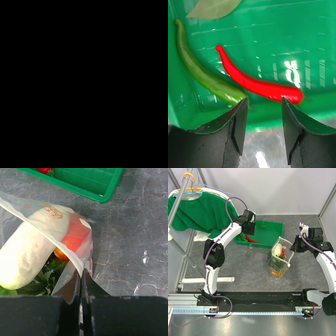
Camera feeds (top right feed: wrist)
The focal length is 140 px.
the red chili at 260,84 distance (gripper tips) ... 72 mm.
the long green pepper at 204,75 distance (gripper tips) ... 113 mm.
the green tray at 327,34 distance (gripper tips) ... 171 mm.
